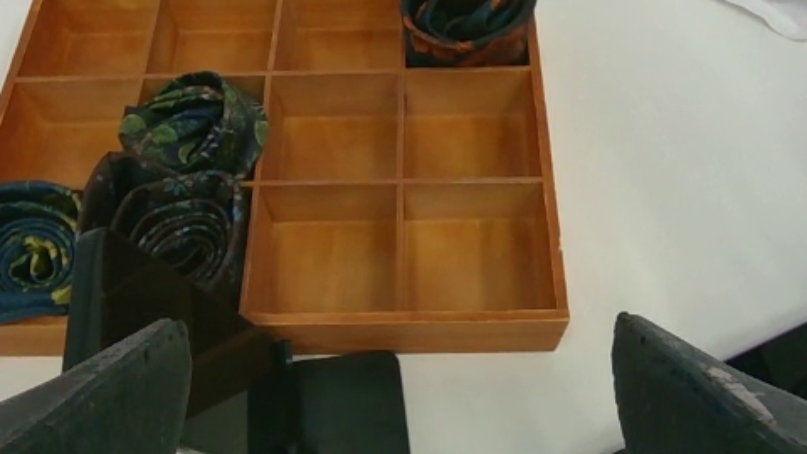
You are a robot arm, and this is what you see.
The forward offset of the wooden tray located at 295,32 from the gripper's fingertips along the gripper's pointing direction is 37cm.
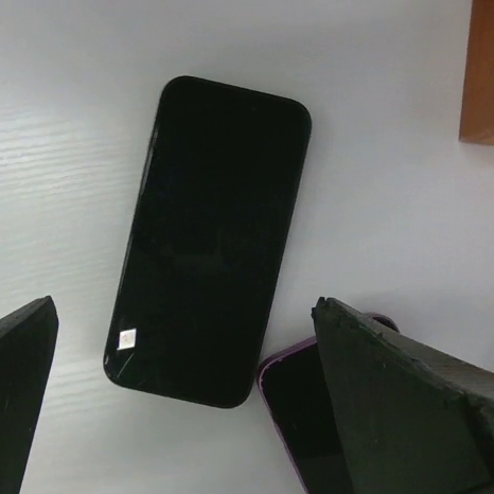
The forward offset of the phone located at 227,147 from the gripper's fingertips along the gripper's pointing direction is 9cm.
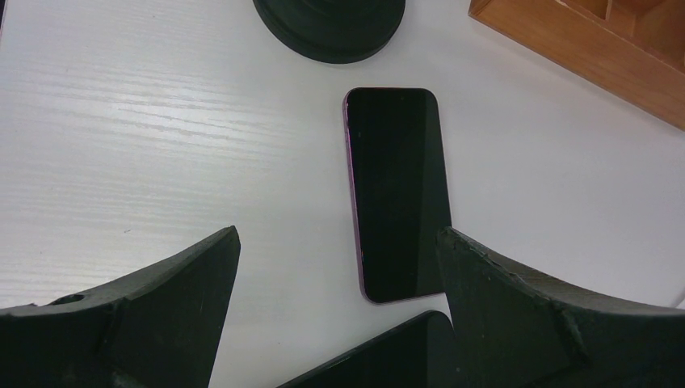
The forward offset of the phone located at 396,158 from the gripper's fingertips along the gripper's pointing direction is 9cm.
